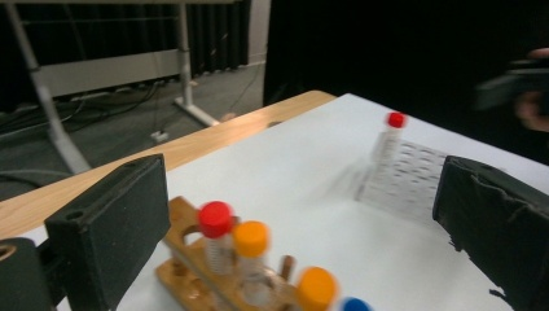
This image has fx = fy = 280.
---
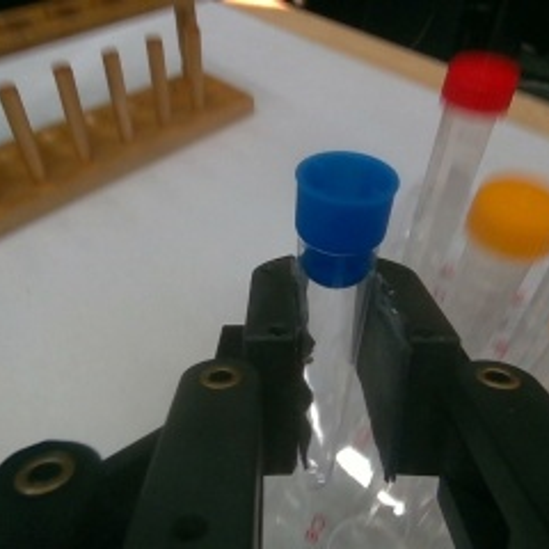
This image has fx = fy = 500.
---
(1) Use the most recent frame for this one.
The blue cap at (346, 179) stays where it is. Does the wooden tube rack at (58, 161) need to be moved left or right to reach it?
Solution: right
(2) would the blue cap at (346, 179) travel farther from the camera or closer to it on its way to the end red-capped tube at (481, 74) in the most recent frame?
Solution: farther
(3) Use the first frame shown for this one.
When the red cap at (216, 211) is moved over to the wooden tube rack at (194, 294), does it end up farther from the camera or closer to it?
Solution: farther
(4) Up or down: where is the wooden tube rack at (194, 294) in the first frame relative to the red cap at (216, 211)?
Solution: down
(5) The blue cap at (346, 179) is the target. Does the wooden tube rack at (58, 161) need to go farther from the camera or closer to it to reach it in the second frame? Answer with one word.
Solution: closer
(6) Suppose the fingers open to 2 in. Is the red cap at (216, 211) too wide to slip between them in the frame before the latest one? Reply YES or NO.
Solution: NO
